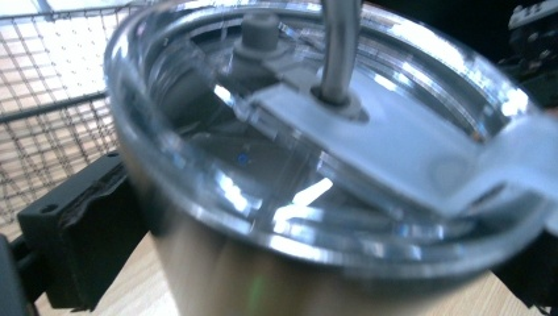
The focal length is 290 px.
Q: What's the camera's distance to the surface at 504,63?
A: Depth: 36.7 cm.
Q: How far back is the surface at 536,55 relative to the surface at 133,258, as seen by the camera?
A: Something like 11.5 cm.
Q: Compute the depth of the surface at 138,253 in camera coordinates.
A: Its depth is about 18.8 cm.
Q: From the camera's viewpoint, is the surface at 50,145 closer in than the surface at 67,54?
A: yes
Q: i need the depth for the surface at 519,38
A: About 30.9 cm.
